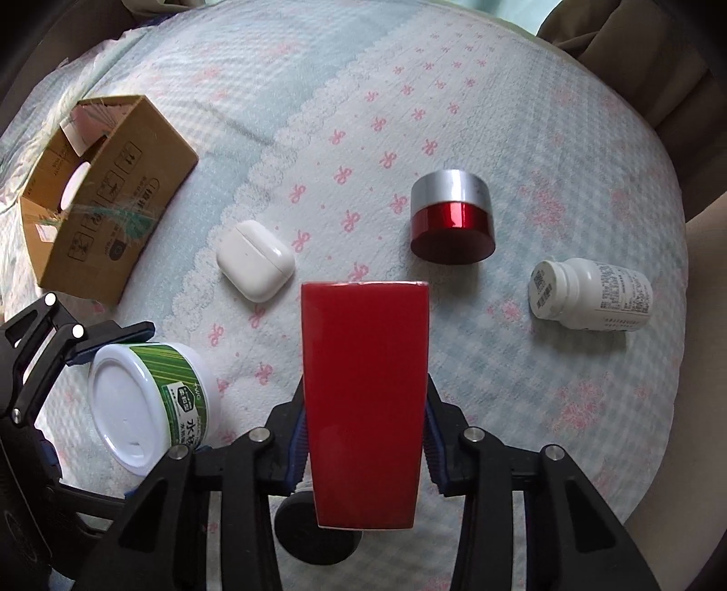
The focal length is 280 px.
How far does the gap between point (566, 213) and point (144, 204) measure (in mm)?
374

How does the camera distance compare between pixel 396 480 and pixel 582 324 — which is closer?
pixel 396 480

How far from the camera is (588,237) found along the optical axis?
196mm

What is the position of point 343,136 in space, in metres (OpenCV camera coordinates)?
(-0.018, -0.162, 0.222)

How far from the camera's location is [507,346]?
0.615 feet

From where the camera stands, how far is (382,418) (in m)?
0.08

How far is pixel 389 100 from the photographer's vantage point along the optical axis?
227 mm

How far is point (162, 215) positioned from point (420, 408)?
26.9 centimetres

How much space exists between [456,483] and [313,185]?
0.745ft

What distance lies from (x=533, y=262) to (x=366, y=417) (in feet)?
0.63

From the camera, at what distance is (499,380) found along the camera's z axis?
0.18 metres

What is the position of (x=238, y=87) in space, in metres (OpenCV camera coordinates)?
(-0.161, -0.288, 0.245)

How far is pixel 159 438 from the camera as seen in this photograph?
0.09 m

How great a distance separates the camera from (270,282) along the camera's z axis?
0.19m

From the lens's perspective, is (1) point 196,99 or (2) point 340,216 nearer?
(2) point 340,216

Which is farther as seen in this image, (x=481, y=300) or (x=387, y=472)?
(x=481, y=300)

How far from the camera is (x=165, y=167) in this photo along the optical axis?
163 millimetres

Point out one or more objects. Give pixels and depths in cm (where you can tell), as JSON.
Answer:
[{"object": "tall glossy red cardboard box", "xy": [365, 399], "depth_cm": 8.5}, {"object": "printed label", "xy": [619, 290]}, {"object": "silver cap", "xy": [450, 187], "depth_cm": 15.5}, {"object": "brown corrugated cardboard box", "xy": [104, 199]}]
